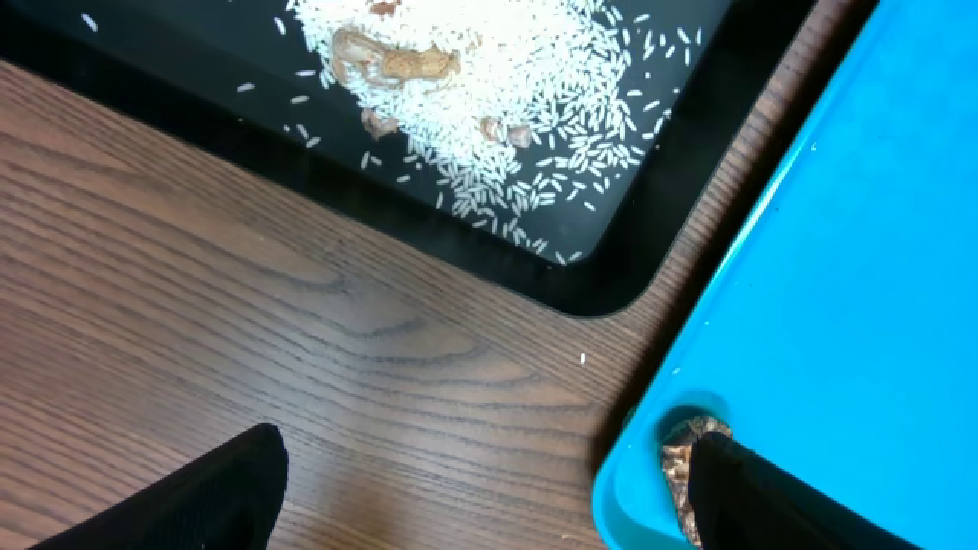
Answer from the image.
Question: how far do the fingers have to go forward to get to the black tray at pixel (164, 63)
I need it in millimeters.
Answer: 135 mm.

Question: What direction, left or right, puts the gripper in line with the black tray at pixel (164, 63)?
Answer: Left.

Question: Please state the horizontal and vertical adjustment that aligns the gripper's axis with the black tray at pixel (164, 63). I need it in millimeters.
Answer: Left by 125 mm, then up by 63 mm.

